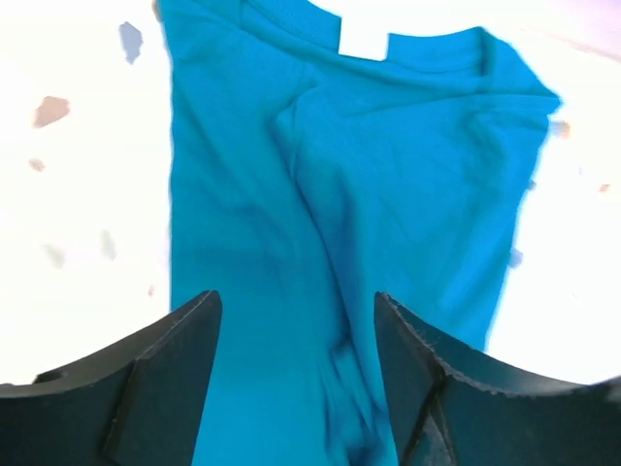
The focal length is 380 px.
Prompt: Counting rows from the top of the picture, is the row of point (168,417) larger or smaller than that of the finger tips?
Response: Larger.

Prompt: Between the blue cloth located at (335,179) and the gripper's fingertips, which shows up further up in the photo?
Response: The blue cloth located at (335,179).

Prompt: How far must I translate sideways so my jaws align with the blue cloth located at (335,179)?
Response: 1.9 centimetres to the right.

